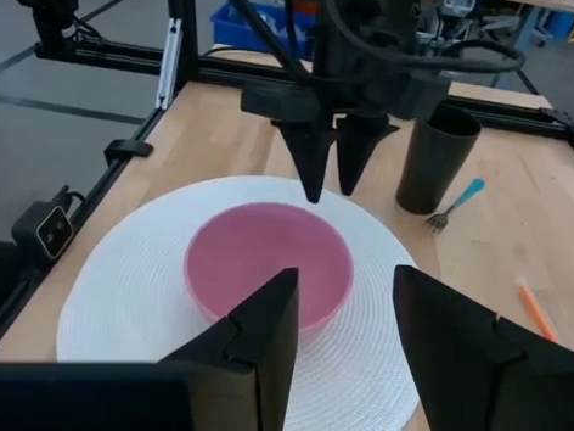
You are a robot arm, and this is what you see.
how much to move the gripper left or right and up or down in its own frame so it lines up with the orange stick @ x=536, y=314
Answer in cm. right 24.2; down 19.8
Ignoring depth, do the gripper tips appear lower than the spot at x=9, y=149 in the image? yes
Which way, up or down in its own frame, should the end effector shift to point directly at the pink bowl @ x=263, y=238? down
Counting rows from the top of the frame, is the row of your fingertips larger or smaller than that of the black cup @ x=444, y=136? larger
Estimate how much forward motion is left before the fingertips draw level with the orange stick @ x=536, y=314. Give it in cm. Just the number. 26.5
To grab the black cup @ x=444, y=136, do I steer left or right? right
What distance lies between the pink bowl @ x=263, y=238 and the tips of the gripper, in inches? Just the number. 11.7
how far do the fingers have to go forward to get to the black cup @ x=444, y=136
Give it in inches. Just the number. 13.7
